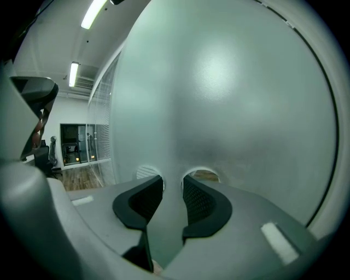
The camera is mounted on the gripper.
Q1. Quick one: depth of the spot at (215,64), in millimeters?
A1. Around 109 mm.

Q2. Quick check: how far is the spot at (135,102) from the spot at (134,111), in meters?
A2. Around 0.018 m.

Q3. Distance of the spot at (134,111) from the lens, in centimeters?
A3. 15.6 cm from the camera.

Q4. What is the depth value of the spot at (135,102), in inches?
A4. The camera is 6.1 in from the spot at (135,102).

